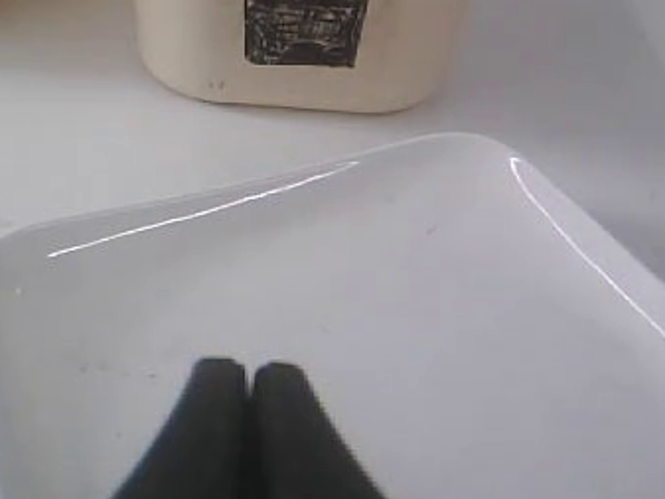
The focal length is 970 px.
Input: distance from the large white plate near (x=448, y=269) to pixel (x=10, y=223) in cm? Just the number.
Output: 17.7
Input: From where this photo was taken, how far away is the large white plate near (x=448, y=269) in cm? Just the number.
Output: 39.1
Input: Tell me which of pixel (x=600, y=304) and pixel (x=168, y=141) is more distant from the lens.
Output: pixel (x=168, y=141)
Input: Could you check which is nearer to the camera, pixel (x=253, y=310) or pixel (x=569, y=89)?
Output: pixel (x=253, y=310)
Input: depth from camera for pixel (x=145, y=223)
Measure in cm. Just the number.
Output: 39.0
Input: Depth estimate for pixel (x=610, y=141), please. Measure in cm. Just the number.
Output: 48.0
Input: I'd like the distance from the camera to pixel (x=10, y=223). Measure in cm. Just the number.
Output: 38.7
Input: I want to know how far pixel (x=600, y=304) is from pixel (x=569, y=89). Measure in cm. Just the number.
Output: 17.2
